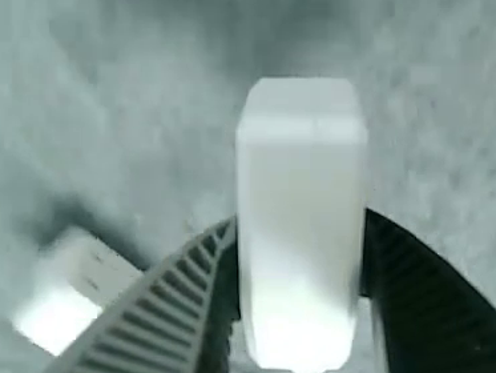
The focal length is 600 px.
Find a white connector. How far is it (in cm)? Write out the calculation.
Location: (302, 160)
Edges: (237, 227), (363, 227)
Size in pixels = 363 - 237 = 126 px
Physical size ~ 2.2 cm
Distance = focal length * physical size / size in pixels = 600 * 2.2 / 126 = 10.5 cm
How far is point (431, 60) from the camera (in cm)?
18.0
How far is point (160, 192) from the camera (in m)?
0.195
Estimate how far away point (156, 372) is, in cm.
8.4
